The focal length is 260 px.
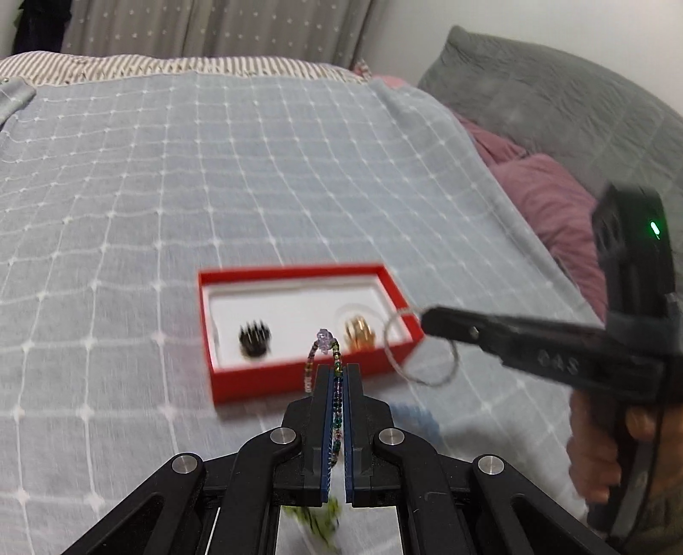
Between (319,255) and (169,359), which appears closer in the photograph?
(169,359)

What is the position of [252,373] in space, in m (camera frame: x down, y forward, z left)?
(0.060, 0.202, 0.061)

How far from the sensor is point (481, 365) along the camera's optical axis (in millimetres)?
331

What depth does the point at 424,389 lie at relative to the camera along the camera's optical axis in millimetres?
289

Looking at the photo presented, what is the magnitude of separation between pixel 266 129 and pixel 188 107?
0.209m

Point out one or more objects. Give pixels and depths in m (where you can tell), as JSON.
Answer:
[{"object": "multicoloured bead bracelet", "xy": [320, 344]}, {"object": "red box", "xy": [298, 382]}, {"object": "grey pillow", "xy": [555, 94], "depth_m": 0.809}]

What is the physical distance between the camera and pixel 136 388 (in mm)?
202

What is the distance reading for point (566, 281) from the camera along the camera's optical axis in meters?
0.496

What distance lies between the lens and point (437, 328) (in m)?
0.191

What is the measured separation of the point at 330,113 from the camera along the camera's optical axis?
71.5 centimetres

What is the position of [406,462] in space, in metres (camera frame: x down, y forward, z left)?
(0.044, 0.067, -0.016)

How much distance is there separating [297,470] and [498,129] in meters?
1.322

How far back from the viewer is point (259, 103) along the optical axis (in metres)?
0.660

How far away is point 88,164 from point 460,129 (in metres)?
0.861

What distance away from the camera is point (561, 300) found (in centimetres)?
48.6

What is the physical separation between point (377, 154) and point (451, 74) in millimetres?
982

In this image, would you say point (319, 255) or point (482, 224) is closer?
point (319, 255)

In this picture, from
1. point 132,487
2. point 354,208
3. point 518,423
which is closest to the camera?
point 132,487
